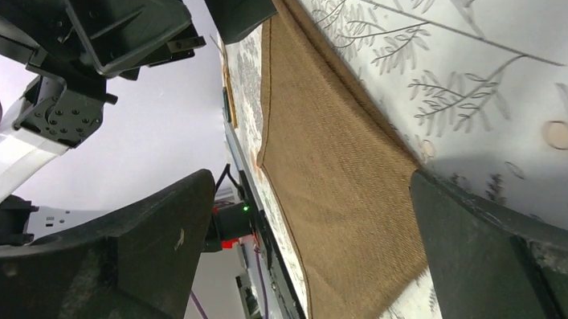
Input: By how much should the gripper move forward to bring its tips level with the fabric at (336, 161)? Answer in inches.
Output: 1.9 in.
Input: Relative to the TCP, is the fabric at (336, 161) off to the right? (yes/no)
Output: Yes.
